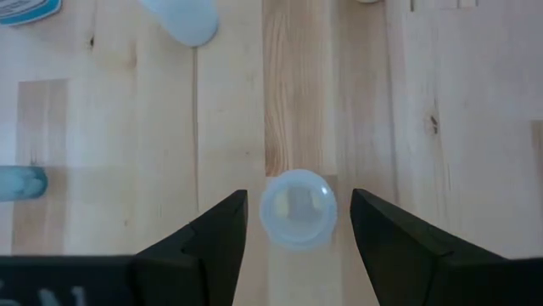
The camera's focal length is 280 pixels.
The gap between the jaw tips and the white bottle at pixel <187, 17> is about twelve centimetres.
